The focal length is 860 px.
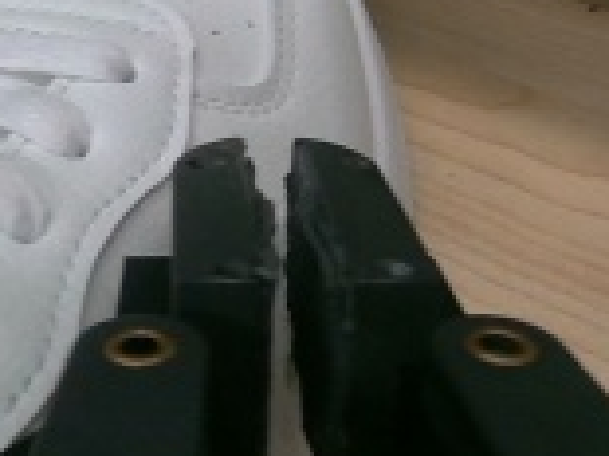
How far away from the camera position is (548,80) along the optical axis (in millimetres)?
190

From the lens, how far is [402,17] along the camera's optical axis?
0.668 ft

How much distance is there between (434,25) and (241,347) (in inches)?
5.50

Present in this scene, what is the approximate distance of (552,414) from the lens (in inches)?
2.67

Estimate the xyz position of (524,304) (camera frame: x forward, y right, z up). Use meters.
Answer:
(0.167, 0.040, -0.014)

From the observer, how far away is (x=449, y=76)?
19.4 centimetres

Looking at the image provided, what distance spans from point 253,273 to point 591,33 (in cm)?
14.2

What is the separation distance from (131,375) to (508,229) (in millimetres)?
120

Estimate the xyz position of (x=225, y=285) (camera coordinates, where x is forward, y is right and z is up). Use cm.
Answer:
(7.8, -0.7, -0.5)

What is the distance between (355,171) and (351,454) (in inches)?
1.26

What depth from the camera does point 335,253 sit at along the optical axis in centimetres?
8.3

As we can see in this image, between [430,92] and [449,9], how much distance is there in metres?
0.02

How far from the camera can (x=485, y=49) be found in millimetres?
196

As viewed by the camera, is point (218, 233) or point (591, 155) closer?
point (218, 233)

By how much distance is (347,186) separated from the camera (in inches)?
3.71

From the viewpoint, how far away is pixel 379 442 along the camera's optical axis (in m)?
0.08

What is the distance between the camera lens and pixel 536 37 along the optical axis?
0.20m

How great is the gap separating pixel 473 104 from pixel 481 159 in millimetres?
14

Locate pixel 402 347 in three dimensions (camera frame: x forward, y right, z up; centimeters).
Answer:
(8.0, 0.9, -1.1)
